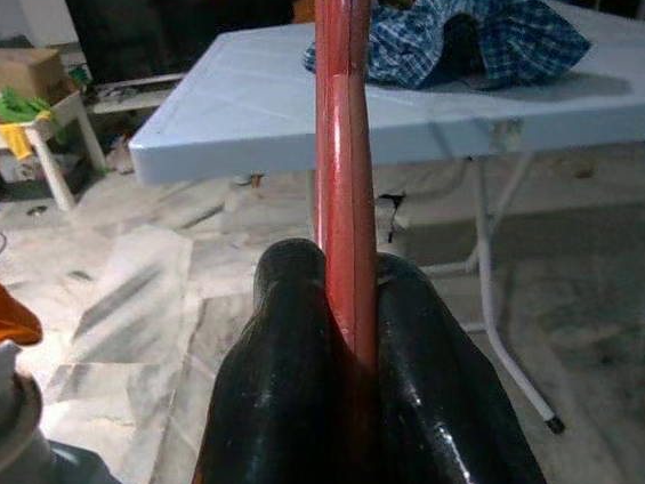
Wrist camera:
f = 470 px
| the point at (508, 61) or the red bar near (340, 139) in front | red bar near (340, 139) |
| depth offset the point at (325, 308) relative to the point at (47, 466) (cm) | -54.2 |
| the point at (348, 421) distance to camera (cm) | 6.6 |
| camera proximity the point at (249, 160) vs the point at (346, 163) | point at (346, 163) |
